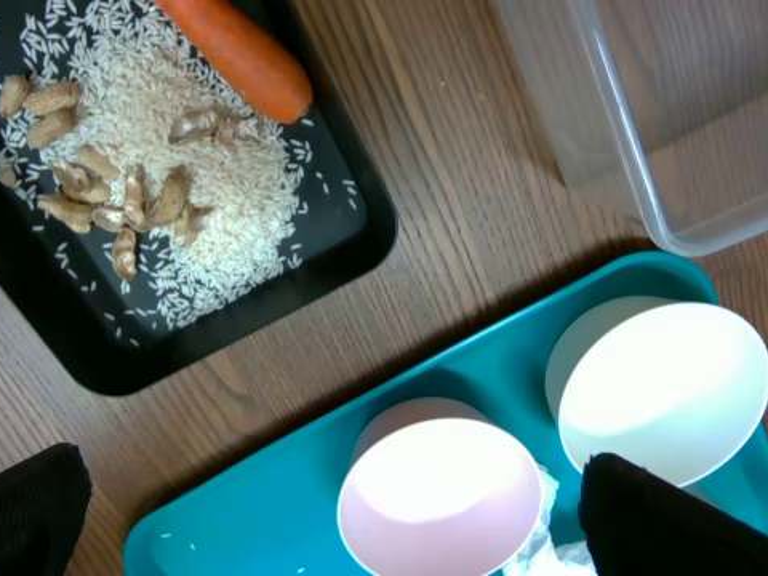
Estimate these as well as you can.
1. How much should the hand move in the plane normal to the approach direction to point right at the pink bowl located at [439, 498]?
Go 2.7 in right and 8.2 in down.
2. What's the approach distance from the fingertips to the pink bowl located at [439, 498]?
I'd say 7.1 in.
